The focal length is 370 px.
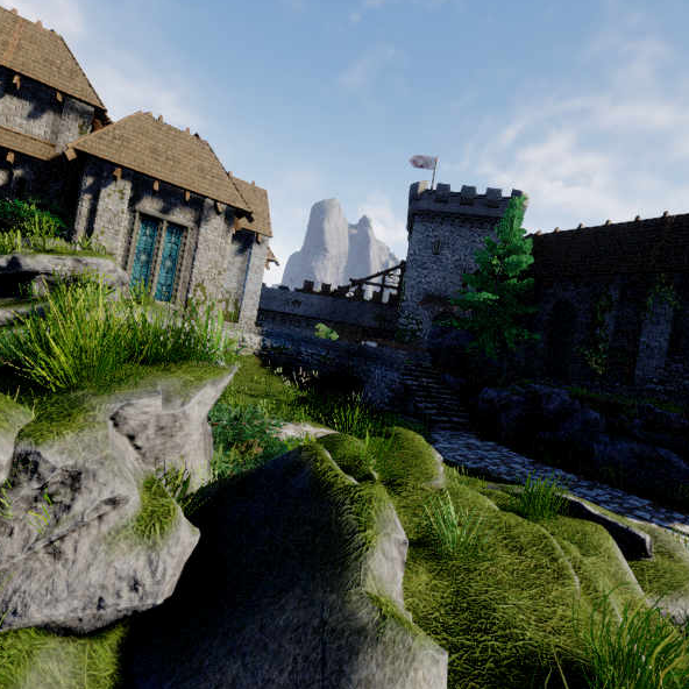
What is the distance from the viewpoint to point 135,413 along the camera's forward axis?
3117 mm

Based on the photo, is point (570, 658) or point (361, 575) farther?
point (570, 658)

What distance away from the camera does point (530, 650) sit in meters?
2.87

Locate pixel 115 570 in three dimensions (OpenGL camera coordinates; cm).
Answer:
(-146, -144, -238)

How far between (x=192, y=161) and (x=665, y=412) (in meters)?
19.9

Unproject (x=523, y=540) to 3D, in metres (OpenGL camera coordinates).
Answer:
(1.92, -2.10, -4.07)

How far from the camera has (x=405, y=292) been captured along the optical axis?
3952cm

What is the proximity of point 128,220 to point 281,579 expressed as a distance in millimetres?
16501

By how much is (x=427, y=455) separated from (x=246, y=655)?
4166 mm

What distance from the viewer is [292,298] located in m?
42.4

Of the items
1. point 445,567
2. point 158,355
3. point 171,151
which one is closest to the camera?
point 445,567

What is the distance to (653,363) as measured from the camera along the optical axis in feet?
53.5

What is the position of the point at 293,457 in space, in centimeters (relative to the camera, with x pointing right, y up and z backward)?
(-45, -101, -333)

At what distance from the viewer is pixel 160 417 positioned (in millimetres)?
3309

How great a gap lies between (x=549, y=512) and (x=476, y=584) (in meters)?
3.39

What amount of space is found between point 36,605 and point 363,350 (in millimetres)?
16440

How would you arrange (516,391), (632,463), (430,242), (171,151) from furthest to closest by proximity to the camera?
(430,242) > (171,151) > (516,391) > (632,463)

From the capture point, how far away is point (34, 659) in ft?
6.83

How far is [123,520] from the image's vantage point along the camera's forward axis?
102 inches

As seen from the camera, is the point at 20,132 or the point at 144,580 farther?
the point at 20,132

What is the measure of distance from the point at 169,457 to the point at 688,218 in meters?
23.2

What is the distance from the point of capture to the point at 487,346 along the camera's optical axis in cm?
1890

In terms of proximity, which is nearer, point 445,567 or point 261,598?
point 261,598
